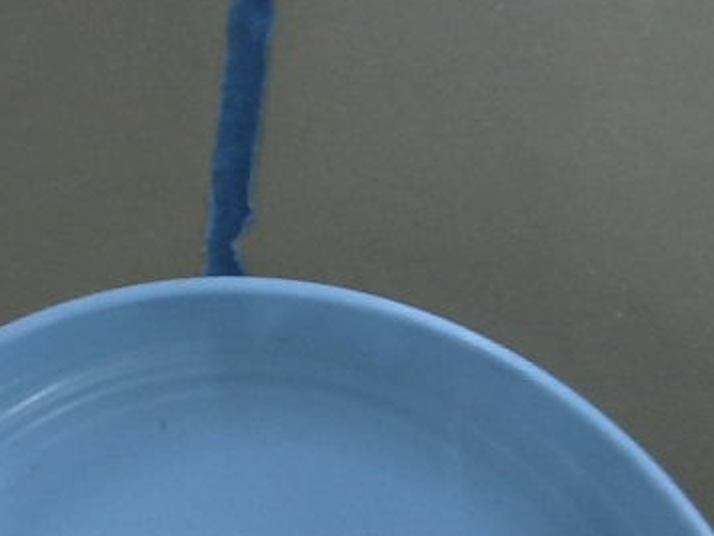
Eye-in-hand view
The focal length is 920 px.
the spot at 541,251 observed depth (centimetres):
19
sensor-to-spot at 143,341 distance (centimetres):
17
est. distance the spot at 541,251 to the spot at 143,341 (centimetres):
8
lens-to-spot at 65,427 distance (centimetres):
18
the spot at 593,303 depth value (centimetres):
19
